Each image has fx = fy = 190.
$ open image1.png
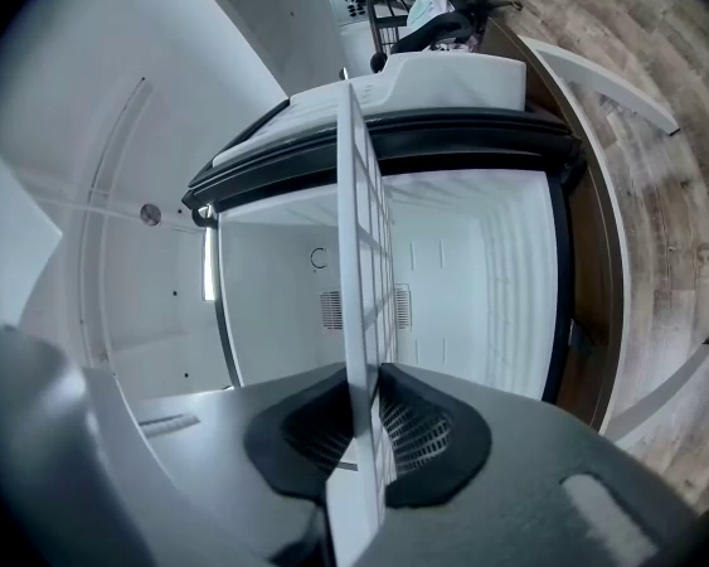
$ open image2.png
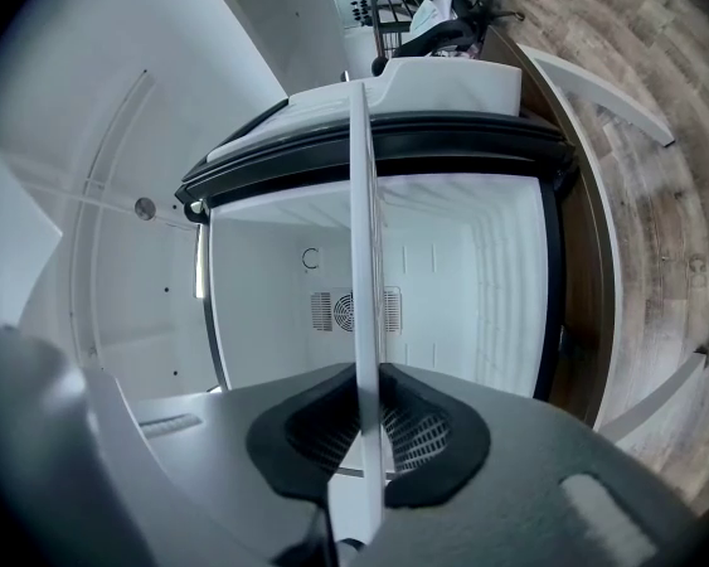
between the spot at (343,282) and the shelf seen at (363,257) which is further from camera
the spot at (343,282)
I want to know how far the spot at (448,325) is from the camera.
approximately 35.5 cm
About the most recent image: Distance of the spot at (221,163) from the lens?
approximately 16.0 cm
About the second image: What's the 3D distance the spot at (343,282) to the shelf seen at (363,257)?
approximately 31.4 cm
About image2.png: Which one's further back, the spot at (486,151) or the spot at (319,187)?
the spot at (319,187)
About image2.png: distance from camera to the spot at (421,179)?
approximately 16.0 cm
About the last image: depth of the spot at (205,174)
approximately 16.8 cm
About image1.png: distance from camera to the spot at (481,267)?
approximately 31.2 cm
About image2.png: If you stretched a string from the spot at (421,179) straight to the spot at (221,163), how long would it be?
approximately 21.0 cm
